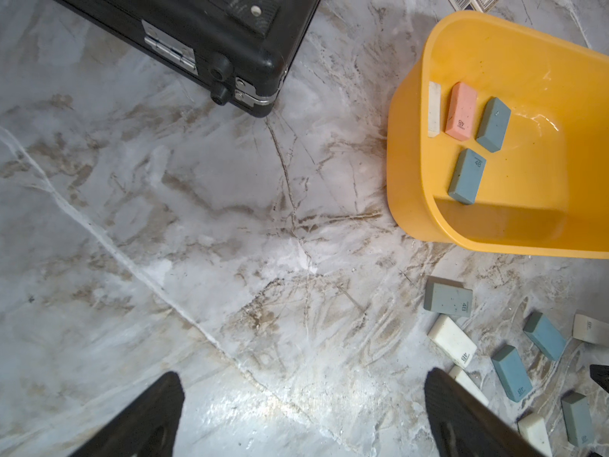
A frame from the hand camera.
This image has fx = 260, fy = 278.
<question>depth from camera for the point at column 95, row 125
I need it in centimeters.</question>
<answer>about 18.3 cm</answer>
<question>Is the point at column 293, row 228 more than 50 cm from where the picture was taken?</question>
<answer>no</answer>
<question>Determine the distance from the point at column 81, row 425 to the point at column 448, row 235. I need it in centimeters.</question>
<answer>about 27.2 cm</answer>
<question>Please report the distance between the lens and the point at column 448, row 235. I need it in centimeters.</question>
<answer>about 17.0 cm</answer>
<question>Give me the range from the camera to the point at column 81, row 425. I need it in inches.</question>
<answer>about 6.6 in</answer>
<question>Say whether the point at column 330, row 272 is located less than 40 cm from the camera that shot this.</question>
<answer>yes</answer>
